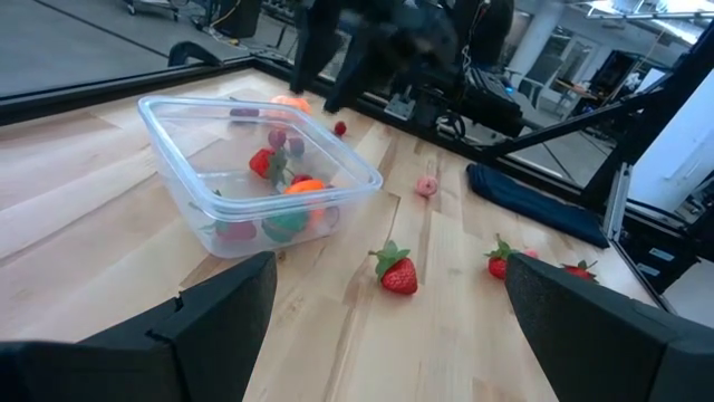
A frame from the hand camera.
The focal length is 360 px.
Looking at this photo, would you say the spot at (424,217) is nearer to the camera than the spot at (648,361)? Answer yes or no.
no
Which one is more distant from the lens: the spot at (351,382) or the spot at (515,288)?
the spot at (351,382)
Let me check the distance from the spot at (424,217) to the spot at (648,361).
roughly 44.6 centimetres
I'd like to know the distance between the spot at (181,26) and the spot at (645,69).
roughly 482.5 centimetres
Camera-to-spot at (645,69) range?
roughly 330.6 centimetres
how far between the spot at (528,323) and the spot at (351,382)
roughly 19.4 centimetres
